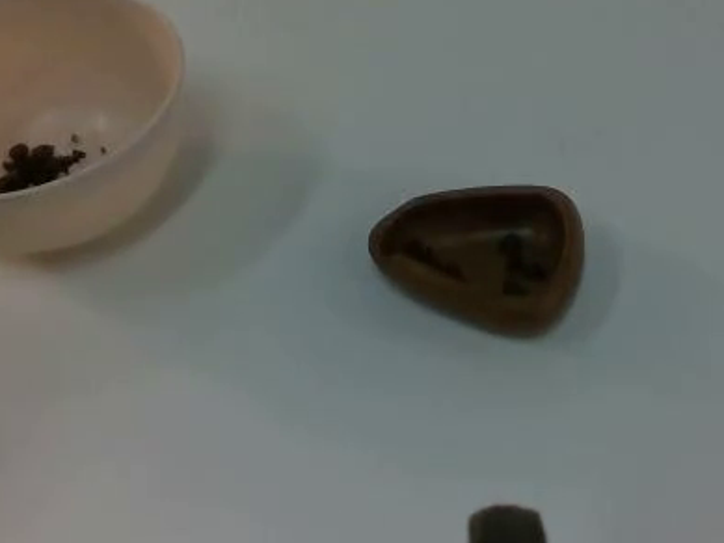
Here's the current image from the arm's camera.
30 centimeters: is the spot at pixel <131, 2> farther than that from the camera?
yes

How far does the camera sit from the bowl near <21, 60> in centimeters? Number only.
58

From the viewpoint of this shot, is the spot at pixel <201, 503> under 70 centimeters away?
yes

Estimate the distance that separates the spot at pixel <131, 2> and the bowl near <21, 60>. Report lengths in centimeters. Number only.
7

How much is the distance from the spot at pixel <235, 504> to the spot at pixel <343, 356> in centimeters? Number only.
8

